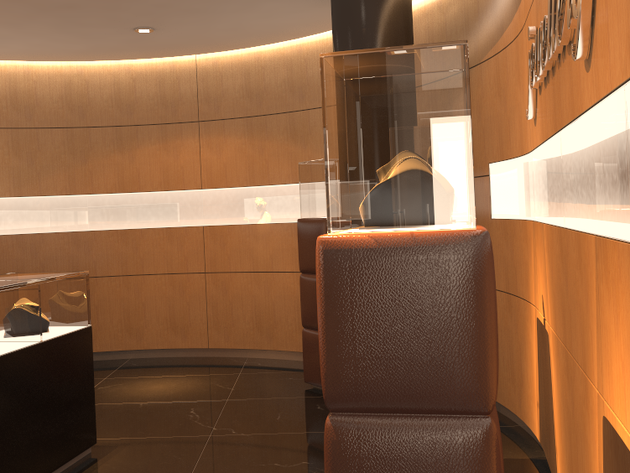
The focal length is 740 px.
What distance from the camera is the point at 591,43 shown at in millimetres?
2278

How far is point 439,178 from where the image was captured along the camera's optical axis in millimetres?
1994

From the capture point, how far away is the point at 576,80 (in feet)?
8.51

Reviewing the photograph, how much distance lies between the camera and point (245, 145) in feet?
26.1

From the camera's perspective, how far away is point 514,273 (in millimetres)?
5054

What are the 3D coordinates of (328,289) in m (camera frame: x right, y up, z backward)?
(0.04, -0.14, -2.03)

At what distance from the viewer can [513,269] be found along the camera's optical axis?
5068mm

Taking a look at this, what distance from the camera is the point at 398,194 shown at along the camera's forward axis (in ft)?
6.61

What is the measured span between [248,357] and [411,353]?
629 cm

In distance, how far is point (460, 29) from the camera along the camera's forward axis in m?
5.80

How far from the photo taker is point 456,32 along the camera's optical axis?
19.2ft

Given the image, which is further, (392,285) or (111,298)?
(111,298)

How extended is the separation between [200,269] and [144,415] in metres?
2.49

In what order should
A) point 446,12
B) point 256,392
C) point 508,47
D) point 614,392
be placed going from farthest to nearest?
1. point 256,392
2. point 446,12
3. point 508,47
4. point 614,392

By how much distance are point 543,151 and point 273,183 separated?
436 centimetres

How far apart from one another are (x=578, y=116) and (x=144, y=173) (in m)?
6.23

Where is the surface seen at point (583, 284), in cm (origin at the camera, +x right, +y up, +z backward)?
(95, -17, -268)

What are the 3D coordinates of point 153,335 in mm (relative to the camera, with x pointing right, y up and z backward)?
(-1790, -1094, -8254)

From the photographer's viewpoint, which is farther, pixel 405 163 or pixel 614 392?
pixel 614 392

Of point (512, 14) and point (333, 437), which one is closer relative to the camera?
point (333, 437)

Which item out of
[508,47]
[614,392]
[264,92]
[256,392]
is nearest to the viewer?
[614,392]

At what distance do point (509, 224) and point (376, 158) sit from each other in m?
3.29

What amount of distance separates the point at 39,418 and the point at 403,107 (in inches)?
131
